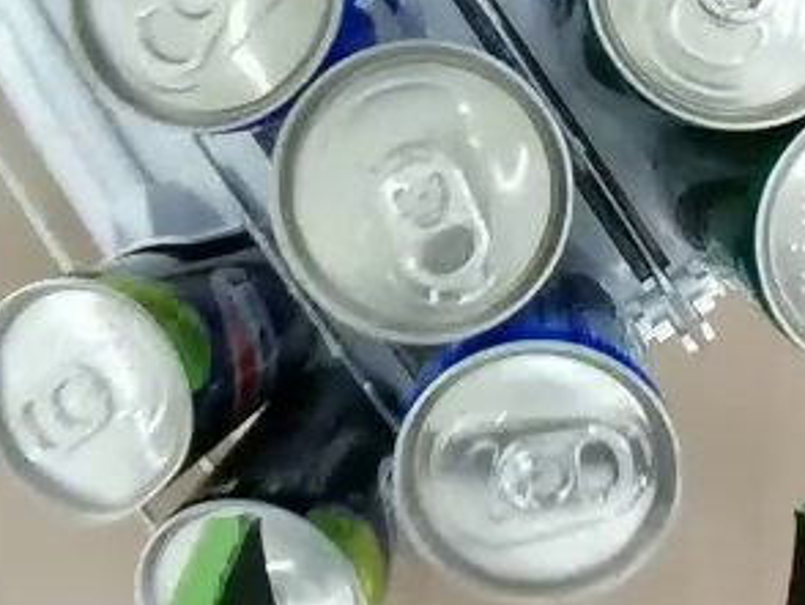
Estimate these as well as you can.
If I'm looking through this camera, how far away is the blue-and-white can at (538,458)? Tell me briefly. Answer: Looks like 6.8 inches.
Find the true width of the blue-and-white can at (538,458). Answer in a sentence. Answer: It's about 2.1 inches across.
